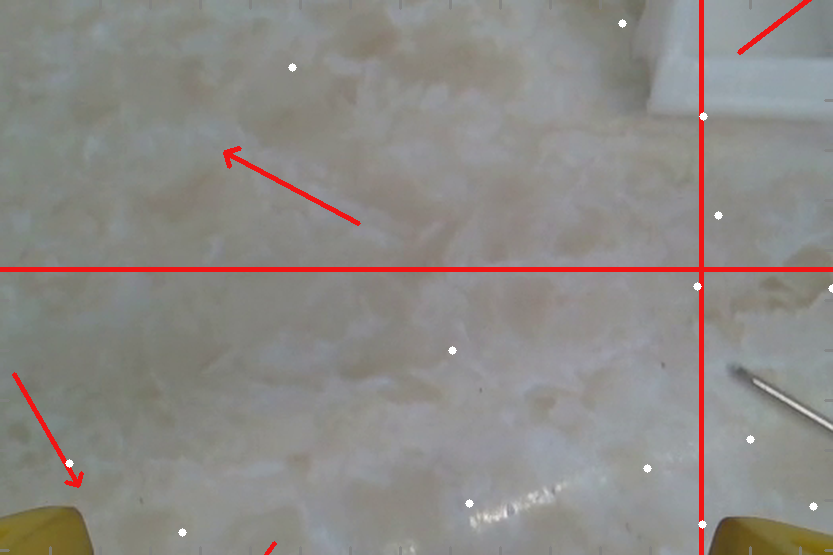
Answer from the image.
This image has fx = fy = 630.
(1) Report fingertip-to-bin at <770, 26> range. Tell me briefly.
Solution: 402 mm away.
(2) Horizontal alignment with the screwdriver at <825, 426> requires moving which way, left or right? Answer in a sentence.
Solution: It's right for the screwdriver at <825, 426>.
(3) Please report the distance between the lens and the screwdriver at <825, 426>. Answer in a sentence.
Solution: The screwdriver at <825, 426> sits about 294 mm away.
